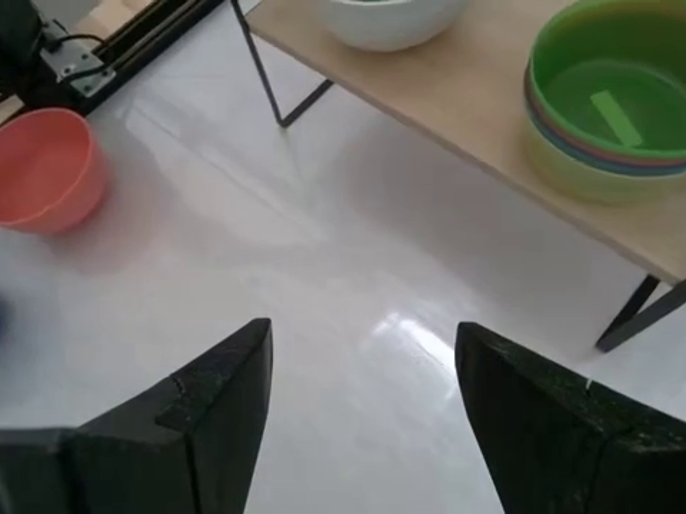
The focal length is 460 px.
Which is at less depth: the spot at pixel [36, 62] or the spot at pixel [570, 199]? spot at pixel [570, 199]
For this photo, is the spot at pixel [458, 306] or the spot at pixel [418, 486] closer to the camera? spot at pixel [418, 486]
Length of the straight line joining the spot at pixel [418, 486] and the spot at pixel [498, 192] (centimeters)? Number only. 29.8
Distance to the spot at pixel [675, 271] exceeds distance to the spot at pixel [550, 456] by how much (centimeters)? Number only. 20.8
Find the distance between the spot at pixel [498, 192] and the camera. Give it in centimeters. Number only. 49.3
